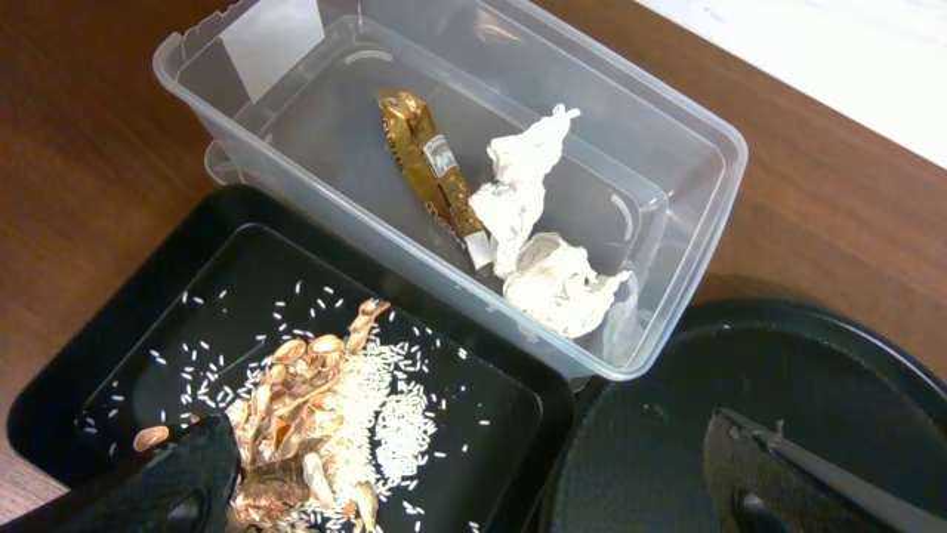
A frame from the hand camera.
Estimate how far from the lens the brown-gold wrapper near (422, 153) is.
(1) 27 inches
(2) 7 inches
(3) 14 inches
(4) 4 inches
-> (3)
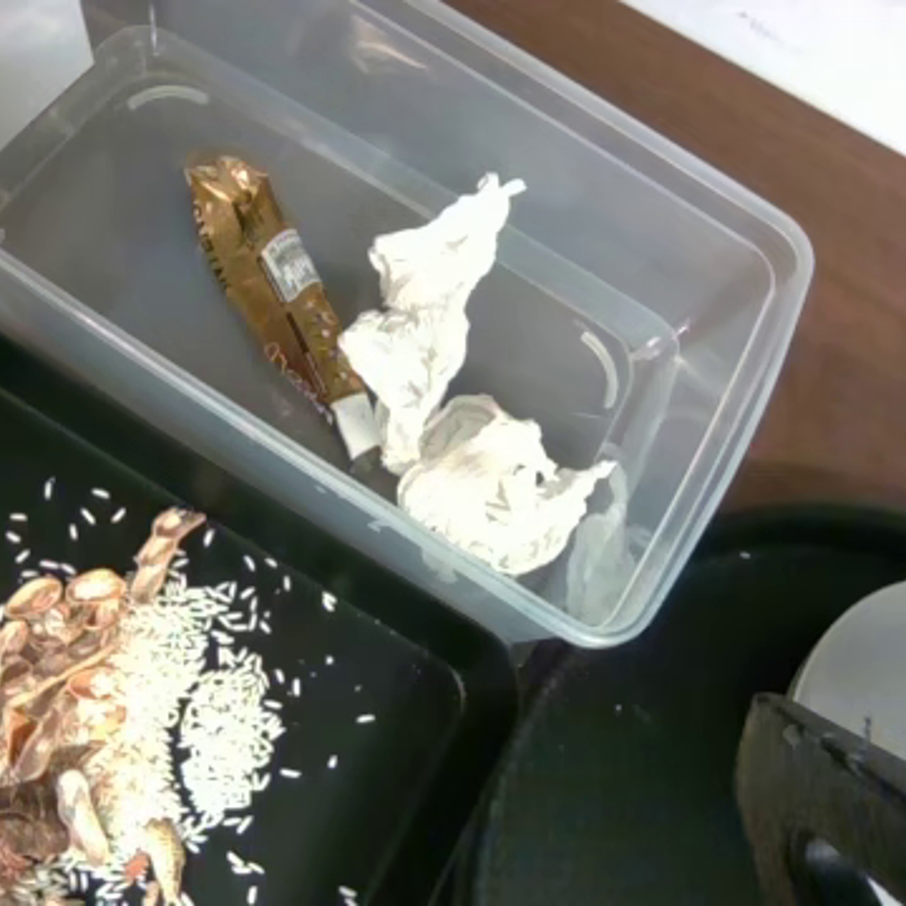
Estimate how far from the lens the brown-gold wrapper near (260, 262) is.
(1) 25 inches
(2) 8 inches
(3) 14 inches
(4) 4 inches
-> (3)
